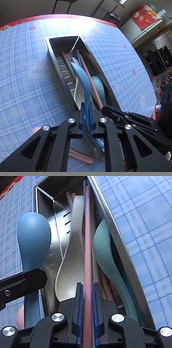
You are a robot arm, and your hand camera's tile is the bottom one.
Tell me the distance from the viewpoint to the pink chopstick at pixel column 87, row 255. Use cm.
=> approx. 14.2 cm
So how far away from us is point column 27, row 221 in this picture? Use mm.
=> approx. 139 mm
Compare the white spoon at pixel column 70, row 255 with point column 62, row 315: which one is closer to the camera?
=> point column 62, row 315
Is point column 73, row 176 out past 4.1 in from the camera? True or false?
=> true
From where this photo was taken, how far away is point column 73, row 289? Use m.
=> approx. 0.165 m
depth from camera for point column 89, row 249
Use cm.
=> approx. 14.4 cm
